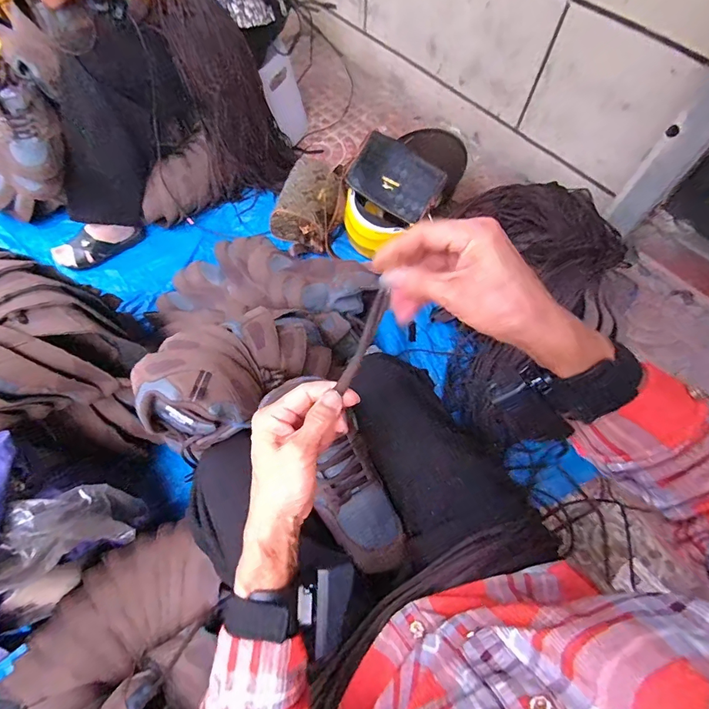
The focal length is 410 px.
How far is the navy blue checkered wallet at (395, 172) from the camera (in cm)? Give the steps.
Edges: (358, 153), (436, 203)
Real size ≈ 21.9 cm
Size in the image = sqrt((436 - 358)^2 + (203 - 153)^2) = 93 px
Distance = focal length * real size / size in the image = 410 * 21.9 / 93 = 96.5 cm
